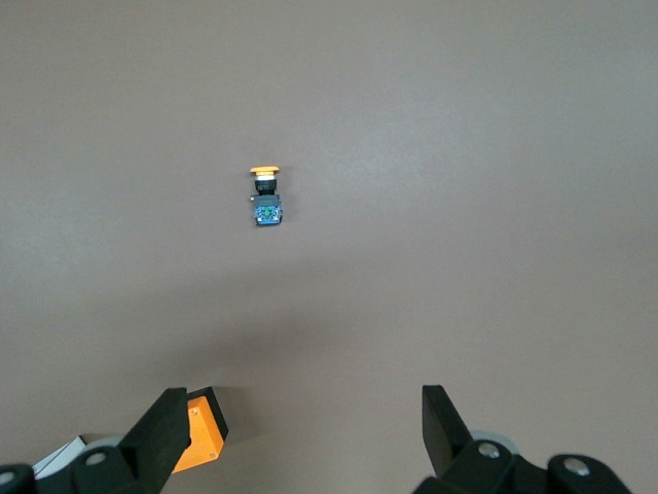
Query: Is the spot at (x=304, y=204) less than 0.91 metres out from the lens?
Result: yes
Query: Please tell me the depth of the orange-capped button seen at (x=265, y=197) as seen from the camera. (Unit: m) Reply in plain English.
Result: 0.527 metres, roughly.
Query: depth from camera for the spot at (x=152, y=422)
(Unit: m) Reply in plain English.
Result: That's 0.122 metres.
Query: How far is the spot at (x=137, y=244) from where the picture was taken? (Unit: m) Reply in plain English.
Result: About 0.557 metres.
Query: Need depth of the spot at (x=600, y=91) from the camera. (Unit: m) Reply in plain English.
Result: I'd say 0.545 metres.
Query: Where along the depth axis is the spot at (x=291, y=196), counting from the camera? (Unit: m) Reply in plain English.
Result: Roughly 0.554 metres from the viewpoint.
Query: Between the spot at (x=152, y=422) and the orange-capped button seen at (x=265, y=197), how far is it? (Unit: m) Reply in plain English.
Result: Somewhere around 0.424 metres.
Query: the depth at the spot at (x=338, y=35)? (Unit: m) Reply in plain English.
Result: It's 0.532 metres away.
